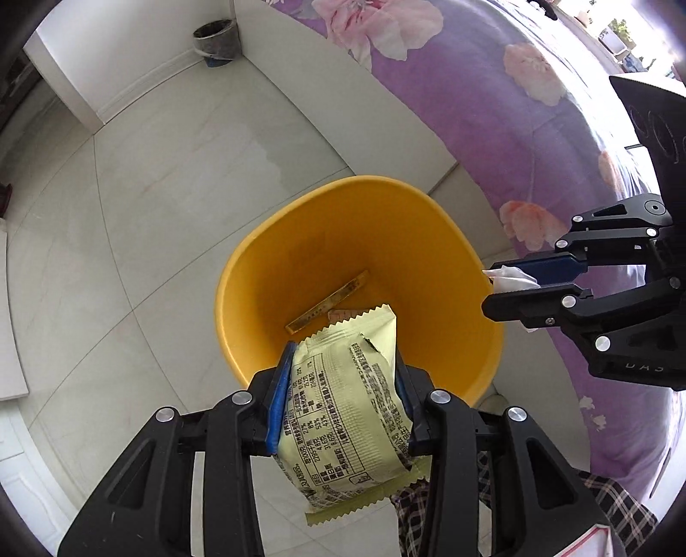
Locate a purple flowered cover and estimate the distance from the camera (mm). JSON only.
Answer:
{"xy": [535, 128], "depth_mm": 157}

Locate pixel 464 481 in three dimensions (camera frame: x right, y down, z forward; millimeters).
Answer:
(28, 45, 42)

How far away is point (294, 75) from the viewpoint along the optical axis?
1.667 feet

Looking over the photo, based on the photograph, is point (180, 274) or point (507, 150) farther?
point (180, 274)

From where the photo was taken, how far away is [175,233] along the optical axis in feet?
1.76

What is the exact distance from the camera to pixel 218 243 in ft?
1.80

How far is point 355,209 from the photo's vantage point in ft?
0.80

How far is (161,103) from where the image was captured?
1.919 ft

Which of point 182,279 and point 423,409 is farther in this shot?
point 182,279

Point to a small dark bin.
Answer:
(214, 41)

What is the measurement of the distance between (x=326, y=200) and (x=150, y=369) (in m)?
0.59

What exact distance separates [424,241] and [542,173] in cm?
13.8

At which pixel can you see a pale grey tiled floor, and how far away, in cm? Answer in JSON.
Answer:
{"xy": [142, 180], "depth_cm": 54.3}

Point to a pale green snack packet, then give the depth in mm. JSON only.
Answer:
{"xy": [347, 406], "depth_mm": 75}

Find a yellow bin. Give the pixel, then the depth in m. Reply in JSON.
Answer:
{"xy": [257, 274], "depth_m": 0.230}

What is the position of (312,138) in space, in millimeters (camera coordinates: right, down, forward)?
(-78, -379, 617)

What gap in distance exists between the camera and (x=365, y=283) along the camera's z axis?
1.344 feet

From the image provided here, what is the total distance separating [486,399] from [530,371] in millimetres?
197

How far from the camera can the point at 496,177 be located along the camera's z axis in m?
0.21

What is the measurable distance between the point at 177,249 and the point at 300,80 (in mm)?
511

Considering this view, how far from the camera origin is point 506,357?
0.47 meters

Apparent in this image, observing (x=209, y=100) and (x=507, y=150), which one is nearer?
(x=507, y=150)
